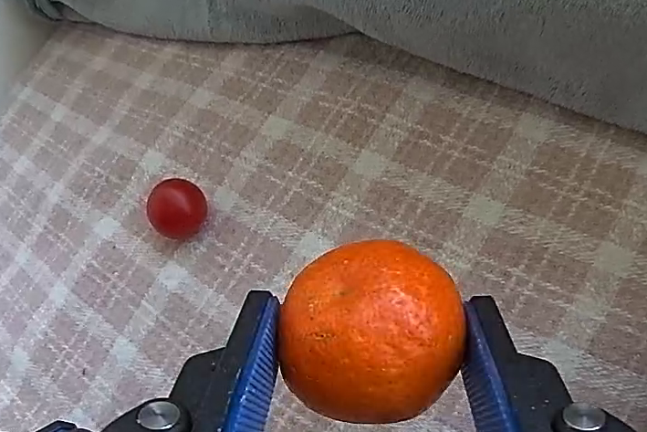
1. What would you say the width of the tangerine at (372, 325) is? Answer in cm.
3.7
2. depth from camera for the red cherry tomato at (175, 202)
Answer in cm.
21.7
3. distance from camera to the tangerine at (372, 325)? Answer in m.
0.102
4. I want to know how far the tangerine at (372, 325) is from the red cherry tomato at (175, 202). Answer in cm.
13.9
